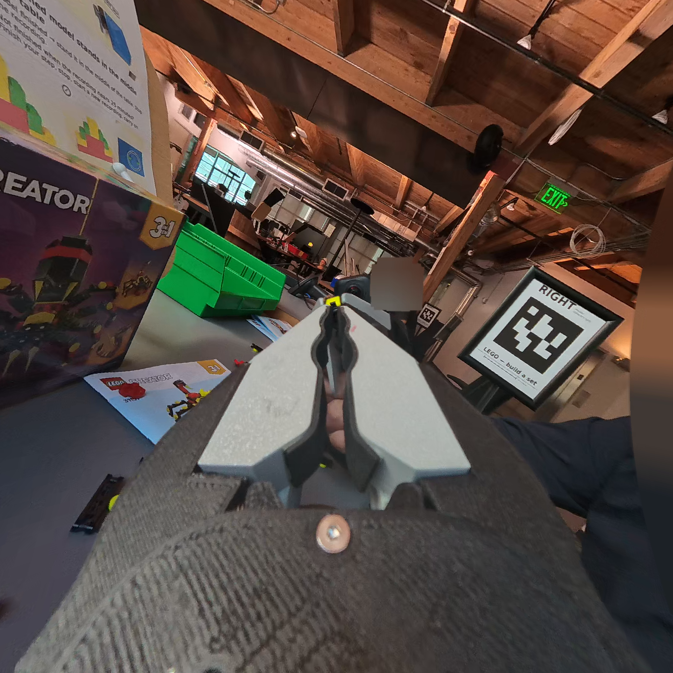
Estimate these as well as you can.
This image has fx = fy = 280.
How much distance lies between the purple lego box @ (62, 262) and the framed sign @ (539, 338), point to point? About 36.3 inches
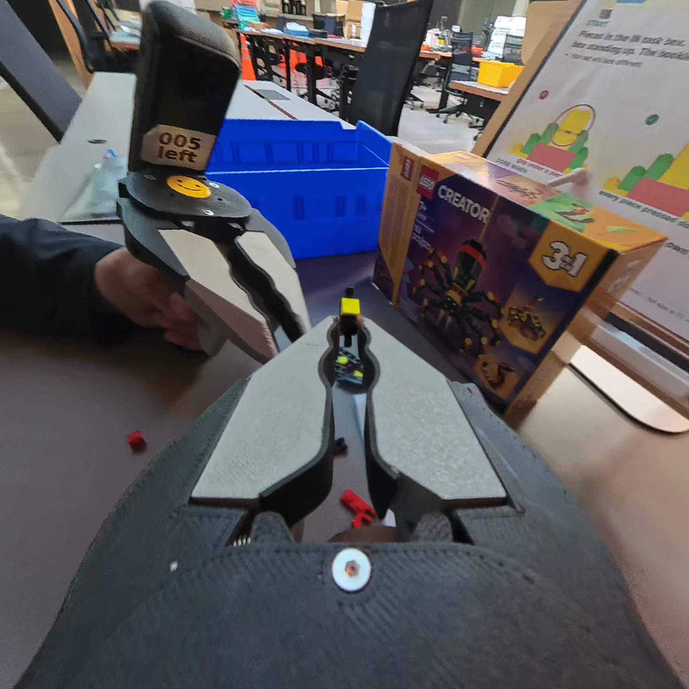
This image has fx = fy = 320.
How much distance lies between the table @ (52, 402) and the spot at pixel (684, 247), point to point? About 17.3 inches
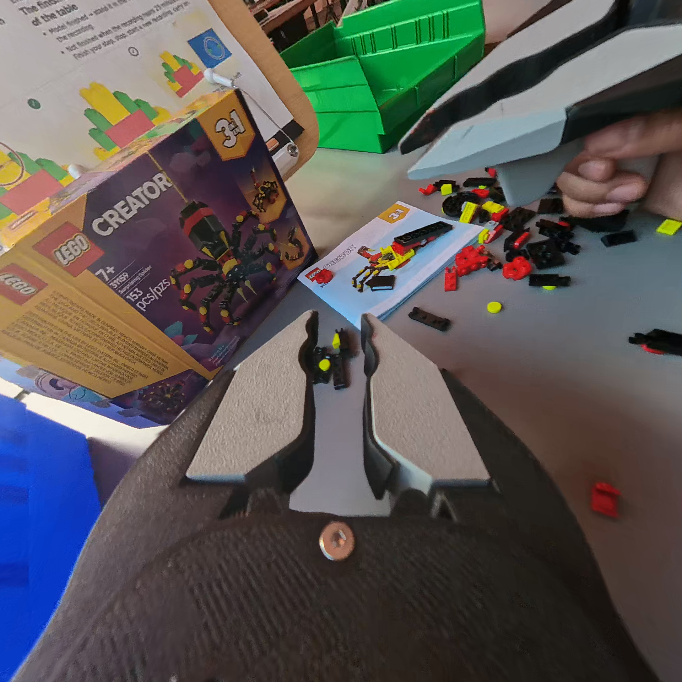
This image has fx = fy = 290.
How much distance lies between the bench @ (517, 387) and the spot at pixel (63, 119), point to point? About 14.1 inches
